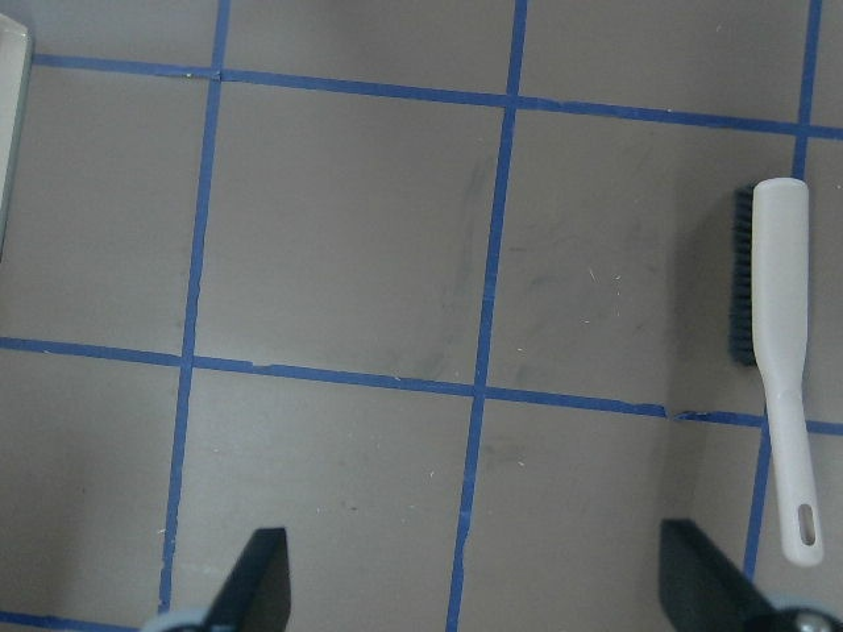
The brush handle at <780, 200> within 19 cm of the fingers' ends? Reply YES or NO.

NO

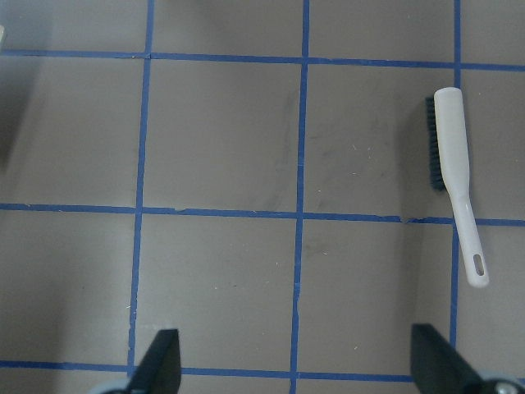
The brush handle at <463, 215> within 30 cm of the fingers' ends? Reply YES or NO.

NO

